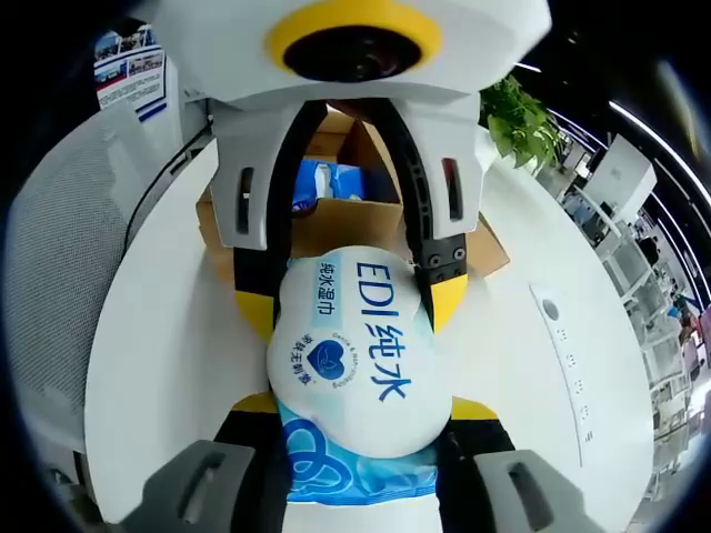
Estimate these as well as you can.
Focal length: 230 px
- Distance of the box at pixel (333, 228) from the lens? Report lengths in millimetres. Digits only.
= 168
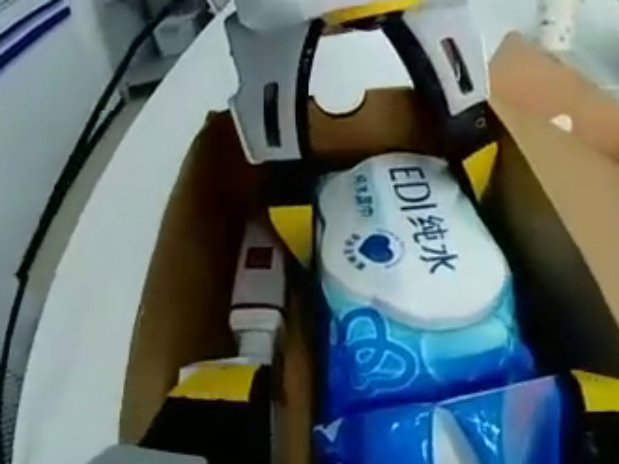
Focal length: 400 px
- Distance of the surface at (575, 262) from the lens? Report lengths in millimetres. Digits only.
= 115
